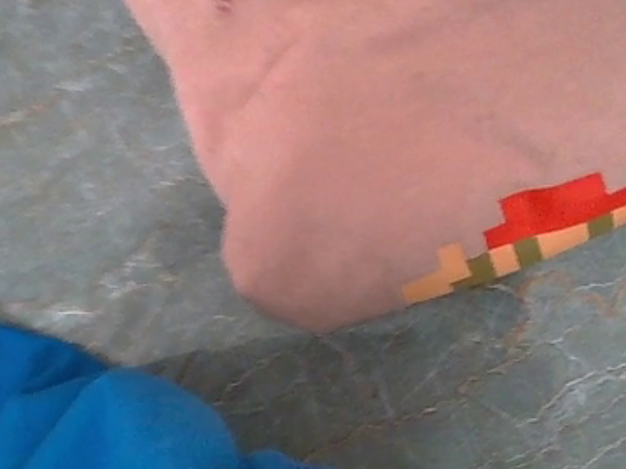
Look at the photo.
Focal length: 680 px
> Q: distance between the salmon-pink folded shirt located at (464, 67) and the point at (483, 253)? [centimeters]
Roughly 5.4cm
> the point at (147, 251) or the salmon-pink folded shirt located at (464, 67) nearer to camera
The salmon-pink folded shirt located at (464, 67)
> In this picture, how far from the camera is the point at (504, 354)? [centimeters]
Roughly 22.7cm
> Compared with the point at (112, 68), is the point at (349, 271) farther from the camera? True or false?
False
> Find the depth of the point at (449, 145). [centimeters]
Roughly 19.9cm
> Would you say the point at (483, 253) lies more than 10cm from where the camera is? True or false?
True
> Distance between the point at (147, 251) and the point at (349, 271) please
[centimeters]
Roughly 9.1cm
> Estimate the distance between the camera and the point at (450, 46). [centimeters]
Roughly 20.0cm
